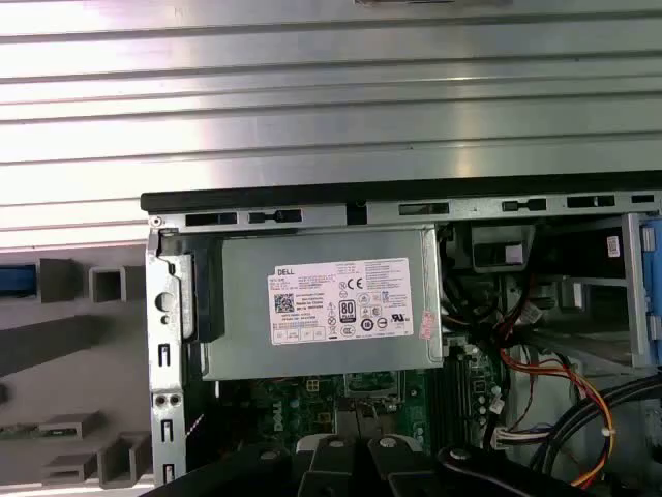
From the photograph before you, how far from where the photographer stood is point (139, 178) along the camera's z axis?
379 millimetres

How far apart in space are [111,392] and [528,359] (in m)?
0.366

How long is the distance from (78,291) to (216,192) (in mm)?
241

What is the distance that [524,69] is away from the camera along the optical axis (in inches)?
15.36

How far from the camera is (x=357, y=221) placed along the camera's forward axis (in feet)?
0.702

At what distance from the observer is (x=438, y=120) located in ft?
1.272

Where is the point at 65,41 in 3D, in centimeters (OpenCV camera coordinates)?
(-25.1, -19.9, 38.1)

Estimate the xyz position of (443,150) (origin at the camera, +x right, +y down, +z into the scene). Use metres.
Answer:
(0.106, -0.097, 0.387)

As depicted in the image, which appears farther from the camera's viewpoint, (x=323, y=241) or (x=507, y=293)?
(x=507, y=293)

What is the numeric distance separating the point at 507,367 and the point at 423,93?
26.0cm

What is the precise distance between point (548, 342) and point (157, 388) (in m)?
0.276

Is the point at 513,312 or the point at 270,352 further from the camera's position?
the point at 513,312

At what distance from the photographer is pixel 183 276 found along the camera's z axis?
8.17 inches

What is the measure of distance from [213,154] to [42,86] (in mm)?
173

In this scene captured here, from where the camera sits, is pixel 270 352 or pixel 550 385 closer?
pixel 270 352

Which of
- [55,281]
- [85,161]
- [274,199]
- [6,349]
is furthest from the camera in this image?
[85,161]

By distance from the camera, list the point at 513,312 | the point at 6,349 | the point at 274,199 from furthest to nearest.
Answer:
1. the point at 513,312
2. the point at 6,349
3. the point at 274,199

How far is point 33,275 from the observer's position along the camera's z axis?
13.04 inches

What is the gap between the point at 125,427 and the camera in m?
0.366

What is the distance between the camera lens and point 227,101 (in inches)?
15.10

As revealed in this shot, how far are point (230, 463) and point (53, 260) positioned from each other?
328 mm

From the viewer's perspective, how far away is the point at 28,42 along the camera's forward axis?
381 millimetres

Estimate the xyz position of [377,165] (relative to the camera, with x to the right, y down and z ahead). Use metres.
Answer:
(0.043, -0.083, 0.385)
